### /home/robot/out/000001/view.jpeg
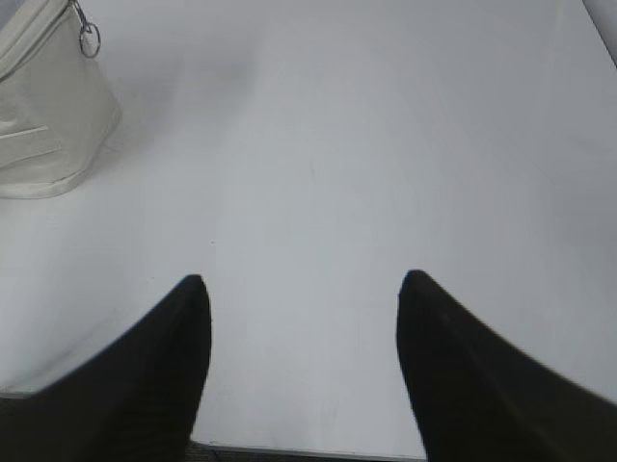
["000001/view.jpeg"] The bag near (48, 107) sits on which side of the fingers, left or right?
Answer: From what I can see, left.
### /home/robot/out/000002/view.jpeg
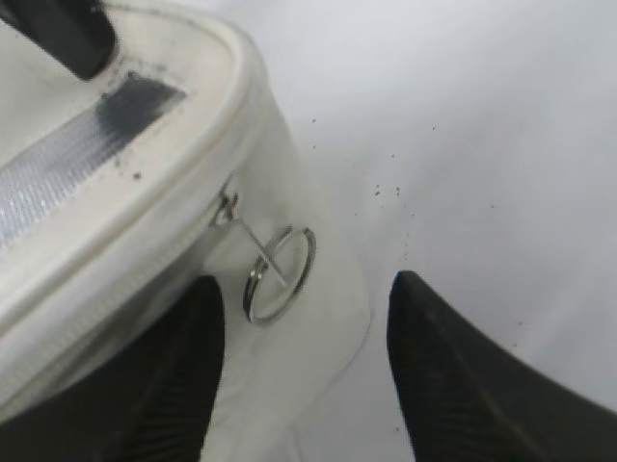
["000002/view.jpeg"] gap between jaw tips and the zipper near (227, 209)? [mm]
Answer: 37 mm, roughly.
